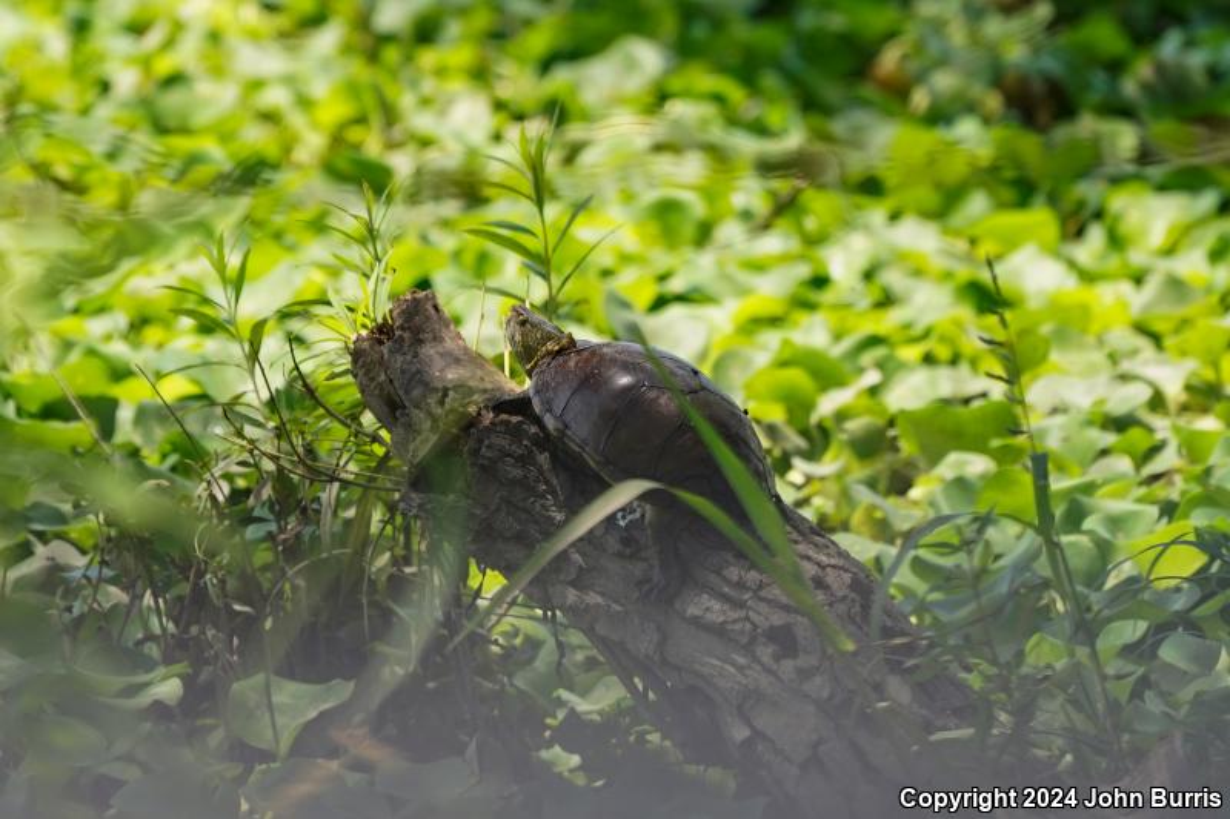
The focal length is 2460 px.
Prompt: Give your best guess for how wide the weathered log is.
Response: 0.5 ft

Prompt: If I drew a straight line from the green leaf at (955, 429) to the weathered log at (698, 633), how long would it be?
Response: 2.4 ft

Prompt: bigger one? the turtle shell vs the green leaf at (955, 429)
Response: The turtle shell

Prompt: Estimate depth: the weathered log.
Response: 4.7 ft

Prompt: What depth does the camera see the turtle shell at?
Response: 4.6 ft

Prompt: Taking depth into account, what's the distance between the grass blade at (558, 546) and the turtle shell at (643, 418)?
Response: 0.4 ft

